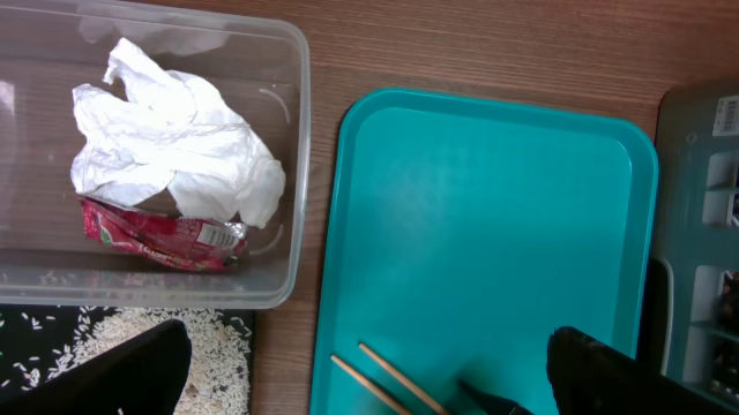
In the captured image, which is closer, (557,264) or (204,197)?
(204,197)

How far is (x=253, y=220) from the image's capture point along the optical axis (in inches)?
12.71

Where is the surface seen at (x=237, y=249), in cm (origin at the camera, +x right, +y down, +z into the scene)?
(-11.6, 3.5, 32.5)

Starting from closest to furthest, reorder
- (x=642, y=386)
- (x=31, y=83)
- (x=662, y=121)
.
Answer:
(x=642, y=386), (x=31, y=83), (x=662, y=121)

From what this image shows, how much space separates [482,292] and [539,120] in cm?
17.0

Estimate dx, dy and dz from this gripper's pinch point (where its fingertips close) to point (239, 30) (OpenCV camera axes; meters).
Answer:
(-0.082, -0.146, 0.139)

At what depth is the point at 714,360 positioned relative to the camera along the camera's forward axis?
1.010ft

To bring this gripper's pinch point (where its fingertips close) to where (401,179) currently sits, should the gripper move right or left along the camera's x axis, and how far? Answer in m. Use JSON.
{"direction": "right", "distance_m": 0.029}

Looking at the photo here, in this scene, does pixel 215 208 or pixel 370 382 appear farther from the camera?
pixel 370 382

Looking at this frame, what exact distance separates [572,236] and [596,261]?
0.035 meters

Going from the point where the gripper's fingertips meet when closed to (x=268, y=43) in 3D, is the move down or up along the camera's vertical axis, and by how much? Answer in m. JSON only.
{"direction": "up", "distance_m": 0.144}

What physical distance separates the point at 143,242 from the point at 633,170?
1.464ft

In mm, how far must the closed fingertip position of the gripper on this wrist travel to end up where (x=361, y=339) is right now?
263

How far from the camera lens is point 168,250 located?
11.81 inches

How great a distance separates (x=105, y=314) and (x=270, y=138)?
206mm

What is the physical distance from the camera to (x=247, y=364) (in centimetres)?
33.2

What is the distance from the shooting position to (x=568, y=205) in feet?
1.181

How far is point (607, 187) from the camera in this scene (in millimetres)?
363

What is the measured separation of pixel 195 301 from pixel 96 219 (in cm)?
13.7

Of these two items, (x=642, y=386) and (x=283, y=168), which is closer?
(x=642, y=386)

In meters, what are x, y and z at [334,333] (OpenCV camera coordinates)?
(-0.033, 0.114, 0.340)

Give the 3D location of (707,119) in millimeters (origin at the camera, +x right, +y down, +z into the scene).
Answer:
(290, -77, 320)

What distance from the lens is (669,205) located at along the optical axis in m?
0.348

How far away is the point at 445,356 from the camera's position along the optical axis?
1.153 feet

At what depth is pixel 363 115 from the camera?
1.091ft

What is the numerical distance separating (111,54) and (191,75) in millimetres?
53

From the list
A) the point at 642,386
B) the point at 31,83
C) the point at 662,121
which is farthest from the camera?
the point at 662,121
